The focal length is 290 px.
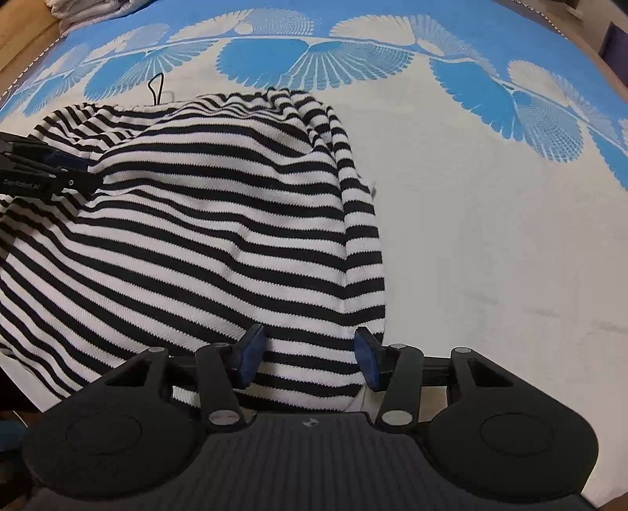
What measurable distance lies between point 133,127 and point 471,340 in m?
0.360

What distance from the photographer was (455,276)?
0.190 m

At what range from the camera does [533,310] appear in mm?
175

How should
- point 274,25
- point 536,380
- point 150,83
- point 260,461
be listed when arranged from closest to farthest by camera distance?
point 260,461
point 536,380
point 150,83
point 274,25

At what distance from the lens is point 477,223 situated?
0.206 m

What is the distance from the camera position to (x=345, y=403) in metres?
0.152

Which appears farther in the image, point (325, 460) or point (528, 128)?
point (528, 128)

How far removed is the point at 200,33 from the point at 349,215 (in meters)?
0.475

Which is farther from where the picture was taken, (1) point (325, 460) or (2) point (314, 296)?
(2) point (314, 296)

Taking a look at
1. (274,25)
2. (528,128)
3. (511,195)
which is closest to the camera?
(511,195)

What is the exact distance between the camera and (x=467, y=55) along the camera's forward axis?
31.8 cm

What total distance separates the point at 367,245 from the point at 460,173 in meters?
0.131

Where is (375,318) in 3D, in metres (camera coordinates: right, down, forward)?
(0.037, 0.031, 0.163)

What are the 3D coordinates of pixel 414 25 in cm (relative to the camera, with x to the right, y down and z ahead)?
(17.9, -41.3, 35.5)

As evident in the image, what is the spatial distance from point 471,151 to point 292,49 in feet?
0.889

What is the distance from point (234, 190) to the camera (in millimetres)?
190

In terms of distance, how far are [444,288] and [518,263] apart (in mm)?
75

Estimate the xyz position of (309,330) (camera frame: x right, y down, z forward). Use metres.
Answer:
(-0.001, 0.037, 0.164)

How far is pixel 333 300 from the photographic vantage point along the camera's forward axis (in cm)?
17.0

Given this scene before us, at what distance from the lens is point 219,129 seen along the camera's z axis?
184 mm

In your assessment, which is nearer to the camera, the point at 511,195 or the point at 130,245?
the point at 130,245

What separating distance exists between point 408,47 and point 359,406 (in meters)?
0.442

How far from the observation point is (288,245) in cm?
18.3
